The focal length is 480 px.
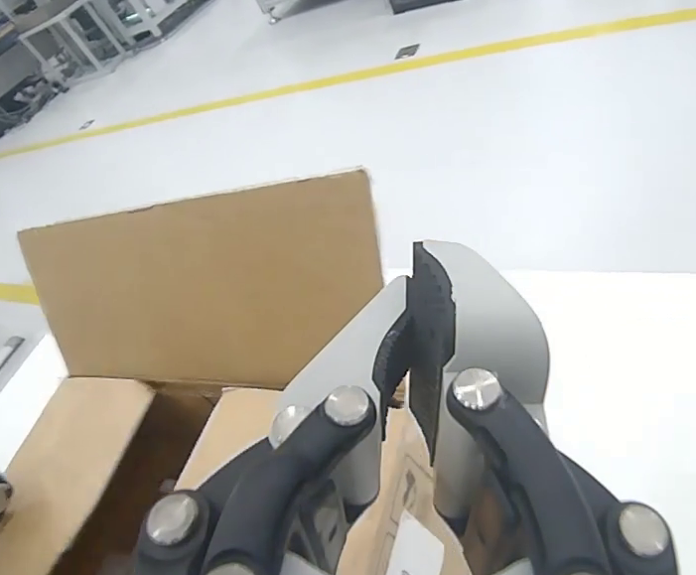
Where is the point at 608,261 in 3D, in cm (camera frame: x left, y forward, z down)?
(-64.6, 111.6, -6.2)

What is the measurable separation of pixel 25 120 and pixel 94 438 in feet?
17.39

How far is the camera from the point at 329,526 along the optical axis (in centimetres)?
8.3

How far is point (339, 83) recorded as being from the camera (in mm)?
2401

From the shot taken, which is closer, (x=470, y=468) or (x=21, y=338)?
(x=470, y=468)

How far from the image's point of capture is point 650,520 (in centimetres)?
6.3

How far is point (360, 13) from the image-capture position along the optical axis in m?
2.91

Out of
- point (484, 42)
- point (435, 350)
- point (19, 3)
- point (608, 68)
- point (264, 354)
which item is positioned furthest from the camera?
point (19, 3)

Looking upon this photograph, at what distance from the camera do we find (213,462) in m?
0.28

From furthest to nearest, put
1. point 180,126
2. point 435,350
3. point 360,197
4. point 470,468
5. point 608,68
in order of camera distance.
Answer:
point 180,126 → point 608,68 → point 360,197 → point 435,350 → point 470,468

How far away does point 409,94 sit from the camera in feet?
6.70

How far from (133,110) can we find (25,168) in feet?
2.96

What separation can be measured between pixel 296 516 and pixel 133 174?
2.96 metres

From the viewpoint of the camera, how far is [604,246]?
45.26 inches

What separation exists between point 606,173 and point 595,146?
0.13 metres

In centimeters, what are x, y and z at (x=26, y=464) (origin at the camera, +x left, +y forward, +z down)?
(22.6, 36.0, 12.5)

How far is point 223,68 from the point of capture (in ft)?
10.68

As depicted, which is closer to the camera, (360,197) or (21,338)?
(360,197)

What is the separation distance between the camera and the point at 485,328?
0.10 m

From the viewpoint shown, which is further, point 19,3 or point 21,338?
point 19,3

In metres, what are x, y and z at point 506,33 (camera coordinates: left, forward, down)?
(-0.700, 2.038, -1.152)

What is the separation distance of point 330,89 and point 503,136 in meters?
1.12

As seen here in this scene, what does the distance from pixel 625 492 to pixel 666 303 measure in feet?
0.53
